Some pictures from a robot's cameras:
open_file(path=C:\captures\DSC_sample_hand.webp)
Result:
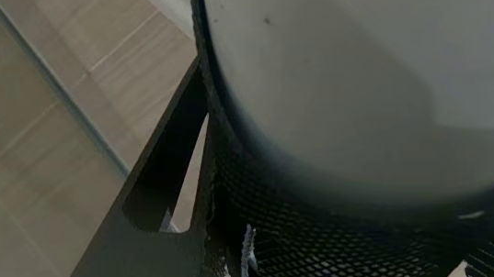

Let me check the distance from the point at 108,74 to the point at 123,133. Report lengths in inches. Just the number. 2.5
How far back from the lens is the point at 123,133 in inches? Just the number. 24.9
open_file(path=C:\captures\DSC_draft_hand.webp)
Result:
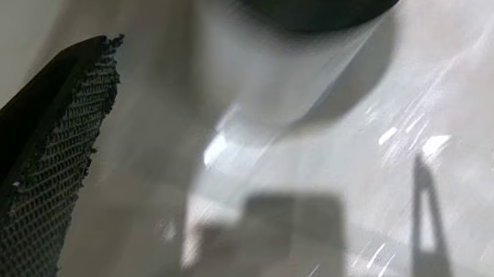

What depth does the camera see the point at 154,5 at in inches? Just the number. 11.6
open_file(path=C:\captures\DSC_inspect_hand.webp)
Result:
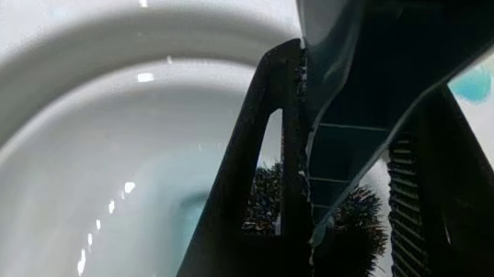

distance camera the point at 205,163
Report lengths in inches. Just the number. 17.9
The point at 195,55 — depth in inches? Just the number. 14.4
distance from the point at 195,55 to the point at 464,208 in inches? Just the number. 11.6
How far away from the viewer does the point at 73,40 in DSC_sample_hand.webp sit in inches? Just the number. 24.0
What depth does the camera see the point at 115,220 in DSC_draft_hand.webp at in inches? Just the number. 10.7
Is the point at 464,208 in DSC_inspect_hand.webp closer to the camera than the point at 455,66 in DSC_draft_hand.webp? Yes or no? yes
